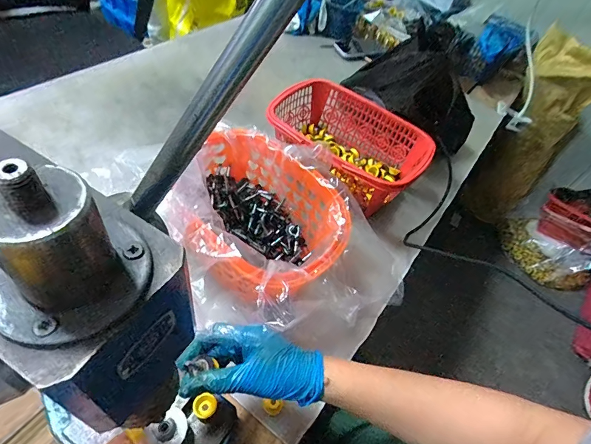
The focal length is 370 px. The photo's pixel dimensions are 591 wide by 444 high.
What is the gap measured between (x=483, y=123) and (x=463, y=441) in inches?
38.00

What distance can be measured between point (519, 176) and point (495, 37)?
517 mm

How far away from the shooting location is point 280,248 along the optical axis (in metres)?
0.562

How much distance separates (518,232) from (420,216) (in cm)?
94.2

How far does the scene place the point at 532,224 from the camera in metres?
1.418

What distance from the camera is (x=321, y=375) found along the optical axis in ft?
1.157

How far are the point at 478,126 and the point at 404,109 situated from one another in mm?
474

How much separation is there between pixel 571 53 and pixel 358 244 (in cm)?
94.1

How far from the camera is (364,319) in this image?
538mm

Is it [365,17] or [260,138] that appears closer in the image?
[260,138]

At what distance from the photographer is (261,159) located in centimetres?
56.7

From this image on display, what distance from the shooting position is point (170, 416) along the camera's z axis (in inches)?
14.50

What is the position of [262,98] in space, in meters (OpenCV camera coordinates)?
(-0.073, -0.274, 0.821)

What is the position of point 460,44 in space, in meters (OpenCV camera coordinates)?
(0.483, -0.521, 1.082)

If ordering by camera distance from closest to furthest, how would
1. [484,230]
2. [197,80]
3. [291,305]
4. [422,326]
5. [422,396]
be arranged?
[422,396], [291,305], [197,80], [422,326], [484,230]

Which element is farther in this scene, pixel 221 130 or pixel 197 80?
pixel 197 80

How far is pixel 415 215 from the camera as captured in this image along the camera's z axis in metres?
0.725

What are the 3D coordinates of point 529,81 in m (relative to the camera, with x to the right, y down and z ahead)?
(0.657, -0.394, 1.034)

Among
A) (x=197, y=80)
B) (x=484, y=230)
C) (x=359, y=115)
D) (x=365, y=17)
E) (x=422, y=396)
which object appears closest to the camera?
(x=422, y=396)

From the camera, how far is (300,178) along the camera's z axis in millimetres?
531

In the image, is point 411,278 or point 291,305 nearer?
point 291,305

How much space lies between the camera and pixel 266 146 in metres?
0.546

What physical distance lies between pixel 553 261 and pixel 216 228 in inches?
55.22
